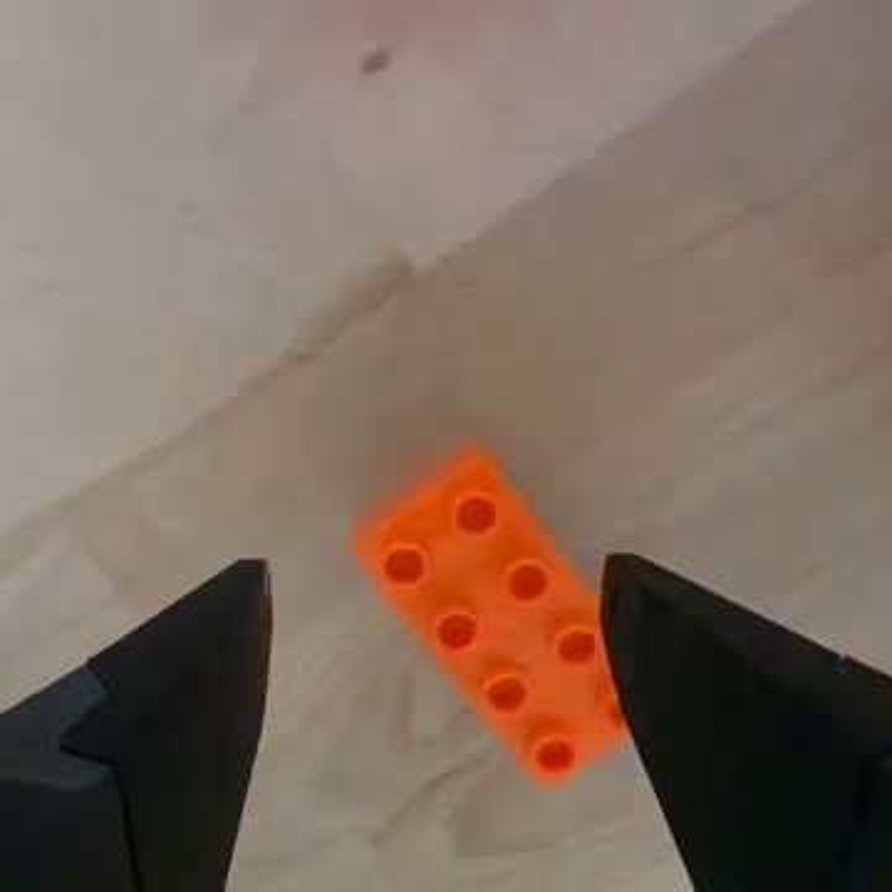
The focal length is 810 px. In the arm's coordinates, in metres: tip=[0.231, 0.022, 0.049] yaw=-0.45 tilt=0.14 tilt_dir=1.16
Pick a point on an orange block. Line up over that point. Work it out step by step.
Orange block: at (499, 610)
Spot straight below the gripper: (420, 514)
Error right in the picture ~ 0.015 m
Error up in the picture ~ -0.019 m
Picture right, in the arm's axes = (cos(yaw), sin(yaw)) = (cos(-0.45), sin(-0.45)) = (0.900, -0.435)
Picture up, in the arm's axes = (-sin(yaw), cos(yaw)) = (0.435, 0.900)
Move = error right * picture right + error up * picture up = 0.015 * (0.900, -0.435) + (-0.019) * (0.435, 0.900) = (0.005, -0.024) m
Goal = tip + move = (0.231, 0.022) + (0.005, -0.024) = (0.236, -0.002) m
Distance to move = sqrt(0.005**2 + (-0.024)**2) = 0.025 m
Already lined up (within 0.02 m)? 0.025 >= 0.02, so no
